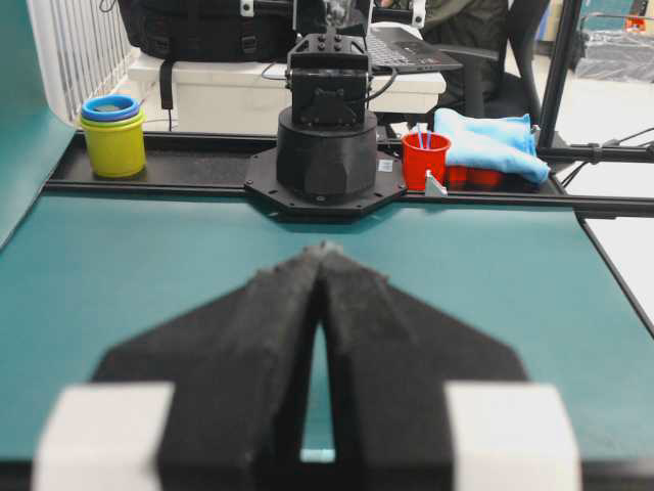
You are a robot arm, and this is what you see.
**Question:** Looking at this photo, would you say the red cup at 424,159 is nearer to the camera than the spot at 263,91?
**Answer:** Yes.

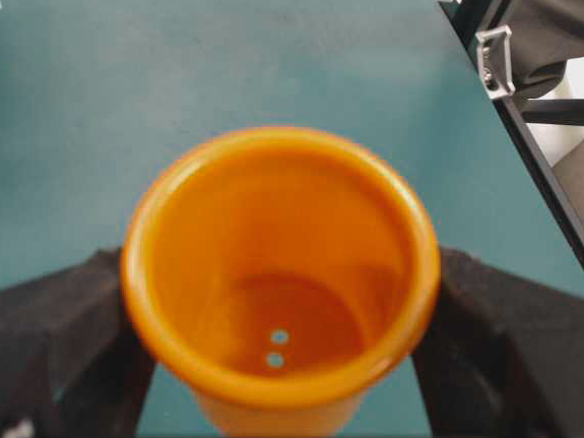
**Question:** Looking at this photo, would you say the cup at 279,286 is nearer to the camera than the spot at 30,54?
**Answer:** Yes.

